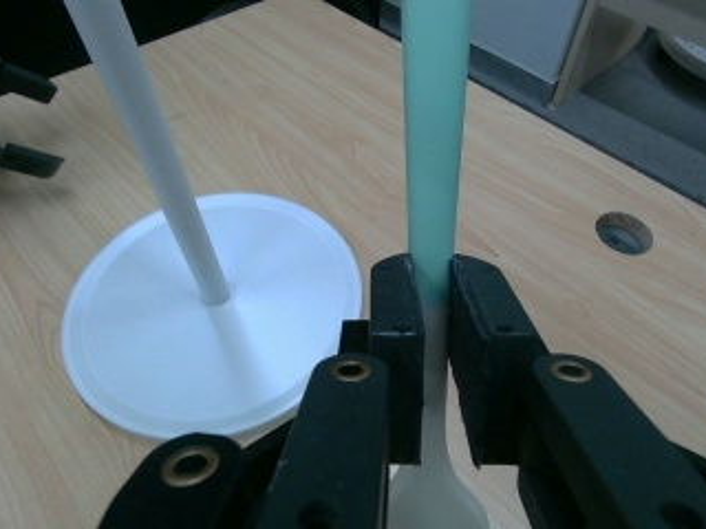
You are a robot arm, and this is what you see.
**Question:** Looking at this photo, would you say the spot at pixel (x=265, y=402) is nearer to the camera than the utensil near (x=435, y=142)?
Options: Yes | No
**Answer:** No

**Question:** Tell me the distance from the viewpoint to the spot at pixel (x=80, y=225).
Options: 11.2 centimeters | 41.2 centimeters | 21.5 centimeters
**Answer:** 41.2 centimeters

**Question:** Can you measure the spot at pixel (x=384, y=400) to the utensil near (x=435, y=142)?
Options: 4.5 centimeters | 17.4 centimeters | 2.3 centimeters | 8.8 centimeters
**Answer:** 4.5 centimeters

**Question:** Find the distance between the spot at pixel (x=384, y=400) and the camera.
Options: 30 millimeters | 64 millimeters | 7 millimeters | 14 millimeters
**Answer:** 64 millimeters

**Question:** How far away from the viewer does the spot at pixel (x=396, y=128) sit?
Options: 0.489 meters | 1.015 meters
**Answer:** 0.489 meters

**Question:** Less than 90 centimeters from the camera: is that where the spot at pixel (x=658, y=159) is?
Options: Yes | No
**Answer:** No

